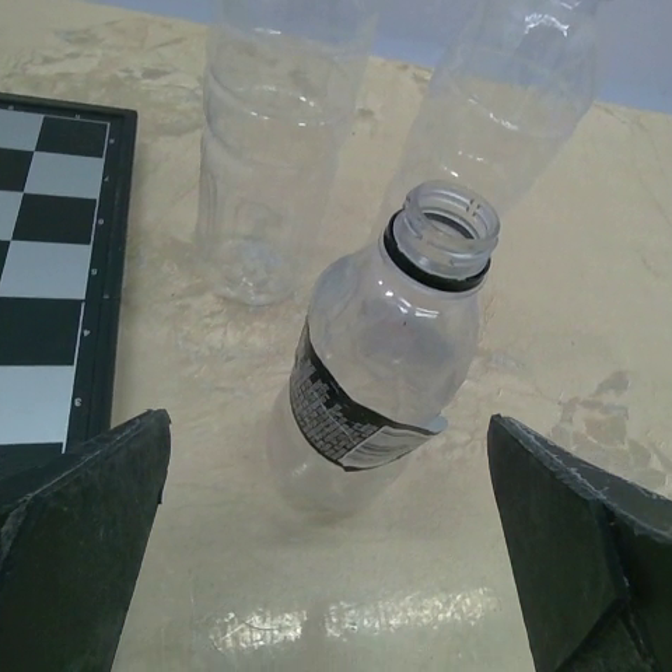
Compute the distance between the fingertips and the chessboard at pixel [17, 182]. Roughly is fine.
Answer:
24 cm
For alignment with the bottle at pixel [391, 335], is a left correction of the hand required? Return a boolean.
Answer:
false
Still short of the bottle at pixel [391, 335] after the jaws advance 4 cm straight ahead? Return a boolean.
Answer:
false
